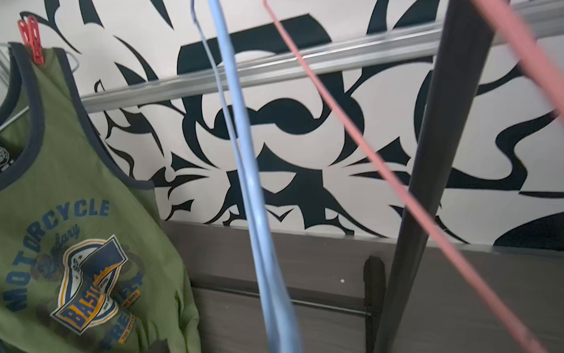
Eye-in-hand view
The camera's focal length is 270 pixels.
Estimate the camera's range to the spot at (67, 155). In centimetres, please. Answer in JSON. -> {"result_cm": 37.6}
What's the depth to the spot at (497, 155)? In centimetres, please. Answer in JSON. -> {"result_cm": 53.0}
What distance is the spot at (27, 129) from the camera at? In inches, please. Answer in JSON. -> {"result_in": 13.3}
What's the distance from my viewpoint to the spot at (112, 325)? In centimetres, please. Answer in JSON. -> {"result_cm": 41.6}
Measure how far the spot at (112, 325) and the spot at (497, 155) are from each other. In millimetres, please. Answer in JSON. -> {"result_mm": 704}
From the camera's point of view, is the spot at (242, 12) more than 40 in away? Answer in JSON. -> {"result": false}
